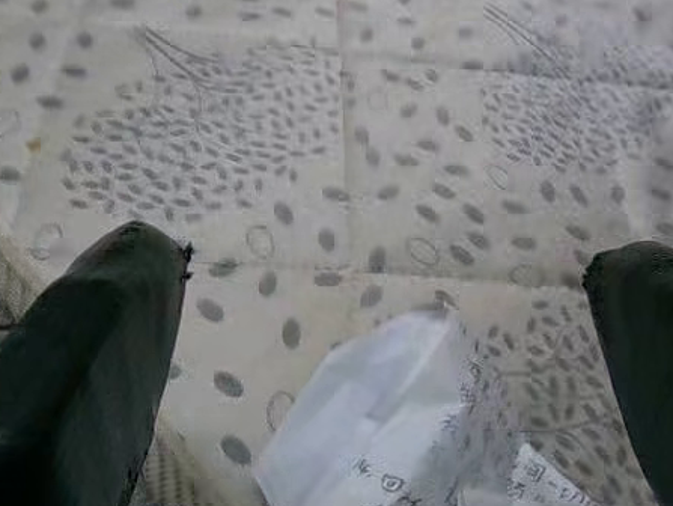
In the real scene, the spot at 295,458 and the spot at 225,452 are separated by 2cm, point to point.
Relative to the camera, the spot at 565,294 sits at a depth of 19cm.
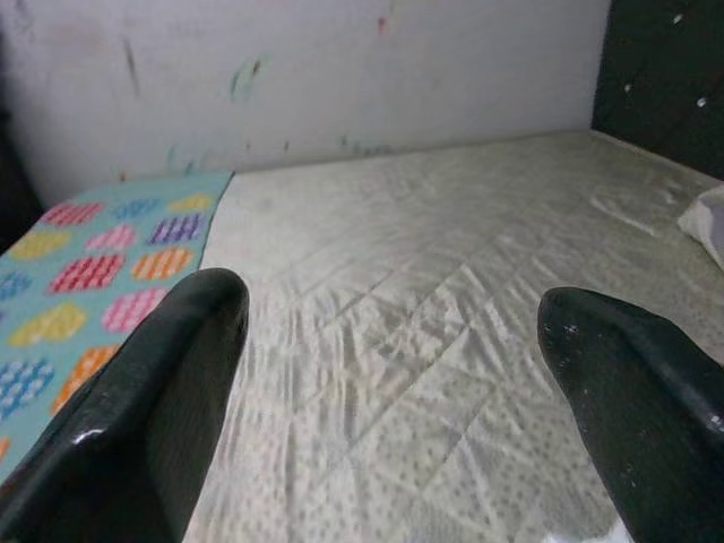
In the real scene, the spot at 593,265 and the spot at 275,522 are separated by 70cm, point to point.
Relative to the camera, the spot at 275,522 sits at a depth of 49cm.
